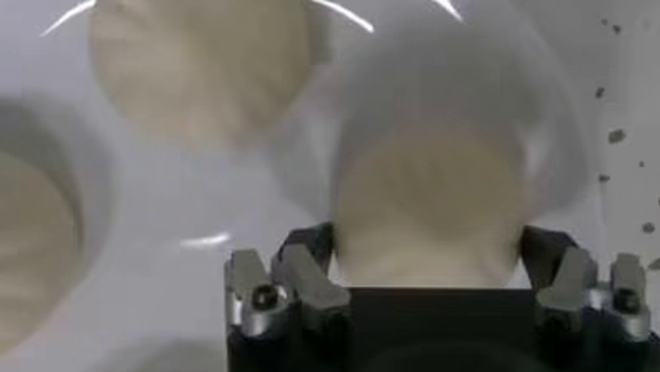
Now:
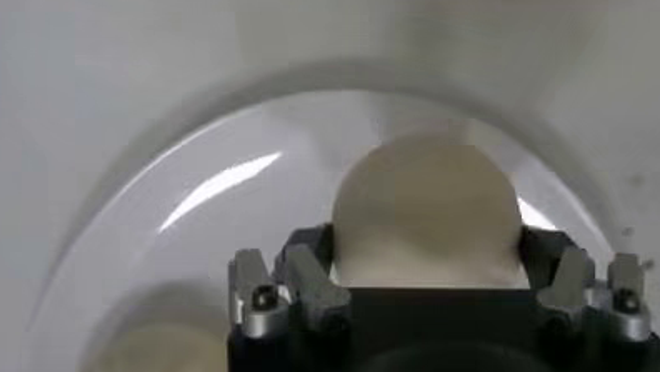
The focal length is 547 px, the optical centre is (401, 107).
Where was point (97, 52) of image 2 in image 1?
out of view
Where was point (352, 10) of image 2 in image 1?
out of view
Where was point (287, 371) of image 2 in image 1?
on the gripper
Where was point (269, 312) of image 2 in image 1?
on the gripper
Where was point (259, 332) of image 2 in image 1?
on the gripper
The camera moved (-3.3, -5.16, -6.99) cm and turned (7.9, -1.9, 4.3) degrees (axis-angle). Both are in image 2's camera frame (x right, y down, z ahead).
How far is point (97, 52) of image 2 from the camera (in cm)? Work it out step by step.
Same point in image 1: out of view, so can't triangulate
Estimated depth ≈ 30.8 cm
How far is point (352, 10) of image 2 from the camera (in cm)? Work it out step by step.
Same point in image 1: out of view, so can't triangulate
Estimated depth ≈ 32.3 cm
